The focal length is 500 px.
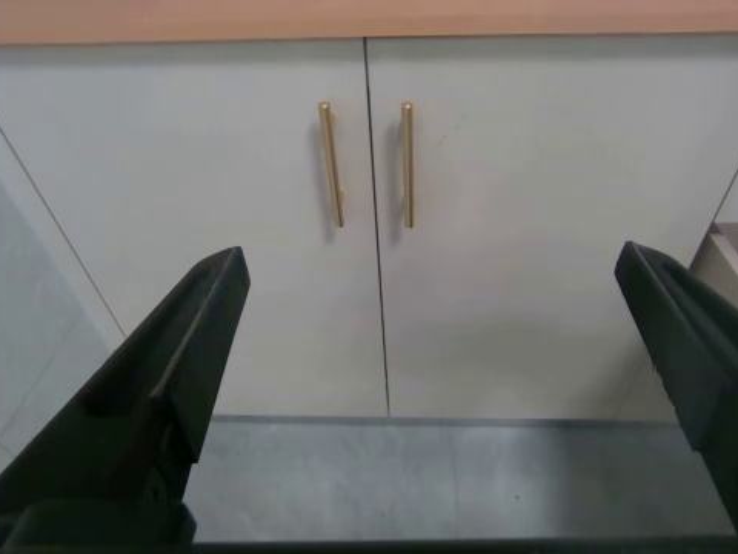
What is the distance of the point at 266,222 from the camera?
25.23 inches

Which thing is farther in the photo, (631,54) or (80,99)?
(80,99)

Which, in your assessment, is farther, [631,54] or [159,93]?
[159,93]

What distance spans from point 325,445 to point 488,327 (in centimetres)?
47.7

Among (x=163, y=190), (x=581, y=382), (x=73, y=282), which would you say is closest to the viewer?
(x=163, y=190)

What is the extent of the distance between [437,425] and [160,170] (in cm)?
73.6

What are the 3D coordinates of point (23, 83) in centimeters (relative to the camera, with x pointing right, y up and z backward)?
(-35.5, 19.9, -53.4)

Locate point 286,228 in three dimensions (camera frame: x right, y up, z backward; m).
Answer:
(-0.104, 0.062, -0.647)

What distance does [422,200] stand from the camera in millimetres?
604

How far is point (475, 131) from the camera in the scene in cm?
53.5

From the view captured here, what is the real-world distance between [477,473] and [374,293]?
48.9 centimetres

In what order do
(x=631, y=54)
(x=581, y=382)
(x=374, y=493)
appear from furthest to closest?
(x=374, y=493)
(x=581, y=382)
(x=631, y=54)

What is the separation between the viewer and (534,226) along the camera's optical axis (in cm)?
62.1

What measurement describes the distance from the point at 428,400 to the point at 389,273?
1.086ft

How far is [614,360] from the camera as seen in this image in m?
0.801

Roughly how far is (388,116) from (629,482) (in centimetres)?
84.4

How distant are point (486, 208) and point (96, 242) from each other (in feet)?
1.676

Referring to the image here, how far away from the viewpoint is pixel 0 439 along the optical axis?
0.635m

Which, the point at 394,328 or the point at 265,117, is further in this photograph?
the point at 394,328

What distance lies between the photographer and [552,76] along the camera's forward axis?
19.13 inches

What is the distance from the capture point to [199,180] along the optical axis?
604mm

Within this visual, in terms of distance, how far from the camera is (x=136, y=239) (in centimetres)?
67.3

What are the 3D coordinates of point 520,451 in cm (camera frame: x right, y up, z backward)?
(30.7, -35.3, -99.1)
